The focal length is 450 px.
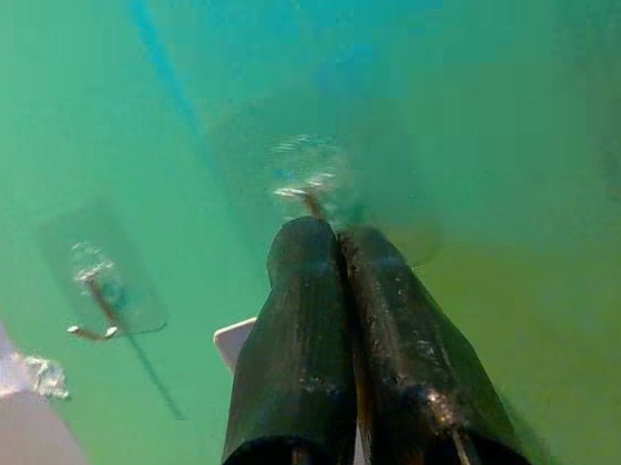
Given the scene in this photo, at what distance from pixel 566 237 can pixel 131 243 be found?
131 mm

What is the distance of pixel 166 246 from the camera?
0.488ft

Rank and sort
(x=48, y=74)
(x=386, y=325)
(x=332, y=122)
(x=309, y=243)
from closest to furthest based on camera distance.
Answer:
(x=386, y=325), (x=309, y=243), (x=332, y=122), (x=48, y=74)

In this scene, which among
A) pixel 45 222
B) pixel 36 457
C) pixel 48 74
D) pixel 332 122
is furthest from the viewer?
pixel 36 457

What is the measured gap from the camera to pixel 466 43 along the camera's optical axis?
0.089 m

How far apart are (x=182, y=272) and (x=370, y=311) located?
0.095 metres

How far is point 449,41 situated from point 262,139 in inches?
1.98

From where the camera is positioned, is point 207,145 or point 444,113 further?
point 207,145

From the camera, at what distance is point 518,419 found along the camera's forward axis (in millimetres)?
124

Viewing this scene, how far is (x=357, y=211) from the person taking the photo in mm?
115

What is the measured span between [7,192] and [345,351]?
17.2 centimetres

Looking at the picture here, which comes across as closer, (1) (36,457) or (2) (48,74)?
(2) (48,74)

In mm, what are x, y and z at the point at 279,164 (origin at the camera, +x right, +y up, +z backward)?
(-8, 18, -118)

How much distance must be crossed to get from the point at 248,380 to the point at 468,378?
0.097 ft

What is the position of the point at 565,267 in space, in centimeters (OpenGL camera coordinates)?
(5.7, -0.8, -10.3)

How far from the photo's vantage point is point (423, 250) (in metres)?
0.113

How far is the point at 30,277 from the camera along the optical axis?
0.196 m

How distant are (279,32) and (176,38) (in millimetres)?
30

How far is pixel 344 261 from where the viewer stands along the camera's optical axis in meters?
0.093

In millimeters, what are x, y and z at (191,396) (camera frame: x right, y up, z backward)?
(-46, -64, -177)

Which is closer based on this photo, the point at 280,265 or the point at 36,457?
the point at 280,265

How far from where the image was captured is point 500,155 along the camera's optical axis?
0.314ft

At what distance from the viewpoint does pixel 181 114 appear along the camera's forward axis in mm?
124
